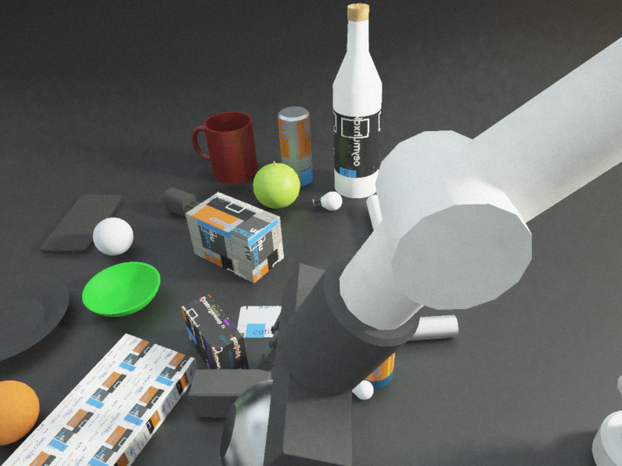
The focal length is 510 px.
From where this photo was taken, how far away is the bottle at <357, 112>?
Answer:
approximately 78.4 centimetres
Distance of the bowl at <121, 289> from camera < 170 centimetres? Reply YES or NO.
Answer:
YES
At what distance from the camera does the phone at <81, 224> appear?
Answer:
approximately 83.8 centimetres
Does the spot at pixel <190, 218> sit beyond the 100 centimetres mark from the camera? Reply YES or NO.
Answer:
NO
From where the camera sits, does the spot at pixel <498, 324> lie nearer than the plug at <179, 201>? Reply YES or NO.
Answer:
YES
